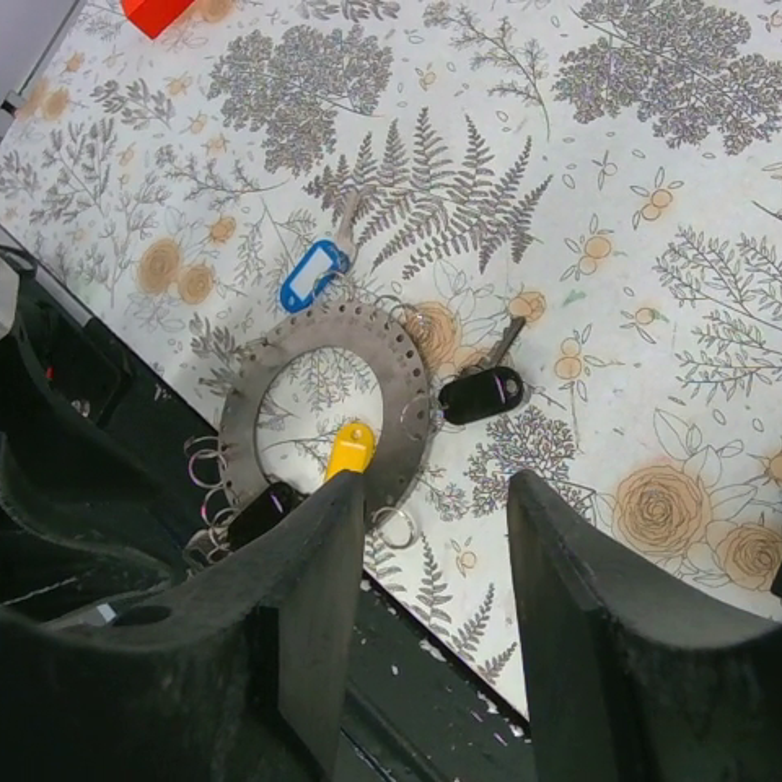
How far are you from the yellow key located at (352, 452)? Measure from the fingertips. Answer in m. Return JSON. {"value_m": 0.226}
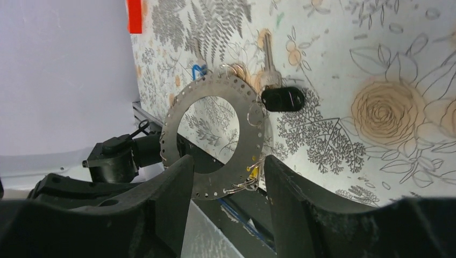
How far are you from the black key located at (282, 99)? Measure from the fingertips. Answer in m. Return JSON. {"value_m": 0.078}
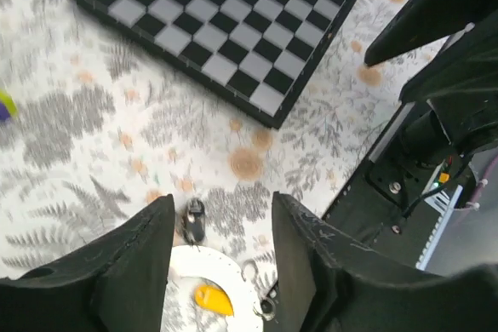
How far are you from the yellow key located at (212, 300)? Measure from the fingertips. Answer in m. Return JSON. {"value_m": 0.249}
